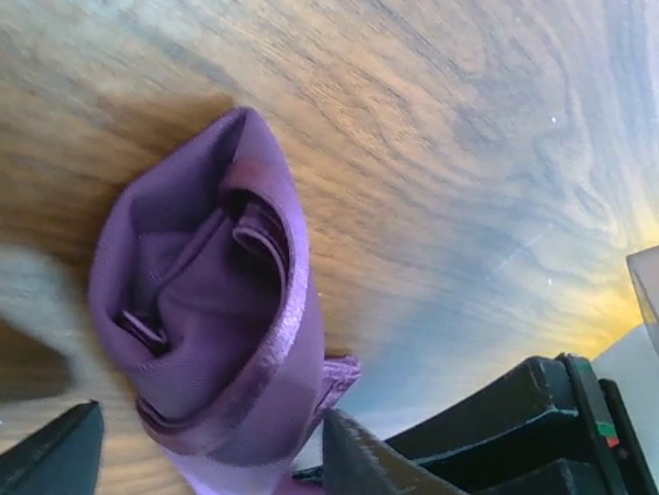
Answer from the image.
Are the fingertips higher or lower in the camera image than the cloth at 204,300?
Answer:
Lower.
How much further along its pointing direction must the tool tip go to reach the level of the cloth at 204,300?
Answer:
About 0.6 cm.
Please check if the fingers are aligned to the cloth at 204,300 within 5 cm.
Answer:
Yes.
